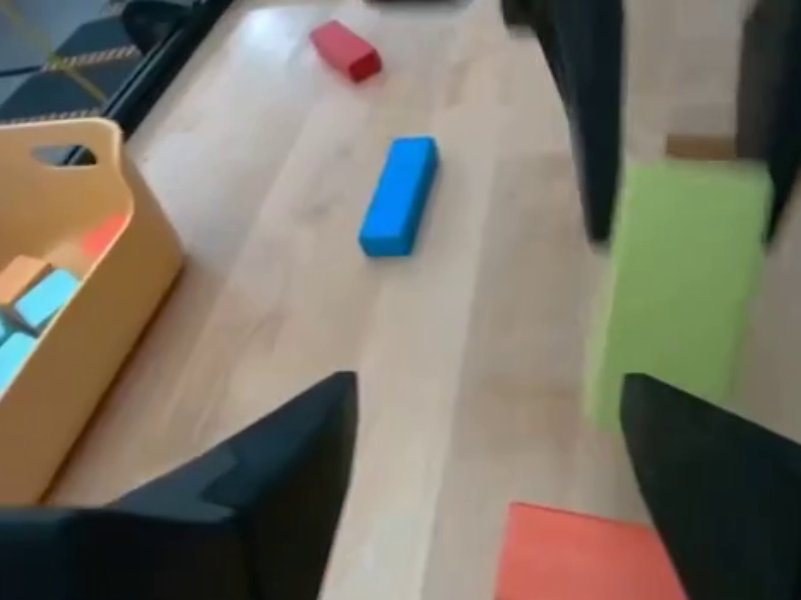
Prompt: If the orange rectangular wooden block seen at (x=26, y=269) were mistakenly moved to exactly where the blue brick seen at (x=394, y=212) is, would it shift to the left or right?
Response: right

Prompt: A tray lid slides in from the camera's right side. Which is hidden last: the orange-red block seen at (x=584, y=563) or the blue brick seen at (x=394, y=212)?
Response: the blue brick

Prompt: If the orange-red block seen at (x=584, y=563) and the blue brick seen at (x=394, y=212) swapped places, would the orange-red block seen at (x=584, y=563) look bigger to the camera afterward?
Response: no

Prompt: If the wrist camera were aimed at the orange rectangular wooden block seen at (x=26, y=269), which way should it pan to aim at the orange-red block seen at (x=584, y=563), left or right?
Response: right

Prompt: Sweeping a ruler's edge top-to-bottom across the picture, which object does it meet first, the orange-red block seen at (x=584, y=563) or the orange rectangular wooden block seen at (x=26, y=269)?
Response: the orange rectangular wooden block

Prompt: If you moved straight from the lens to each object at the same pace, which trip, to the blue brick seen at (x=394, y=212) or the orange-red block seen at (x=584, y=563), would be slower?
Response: the blue brick

